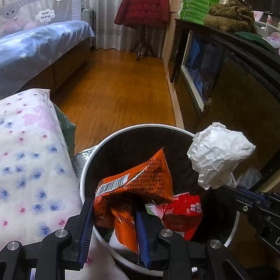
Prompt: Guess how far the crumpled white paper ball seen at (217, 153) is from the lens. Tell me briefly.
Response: 13.2 centimetres.

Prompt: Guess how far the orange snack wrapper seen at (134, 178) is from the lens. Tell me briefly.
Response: 9.3 centimetres.

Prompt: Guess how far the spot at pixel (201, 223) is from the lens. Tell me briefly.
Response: 19.5 centimetres.

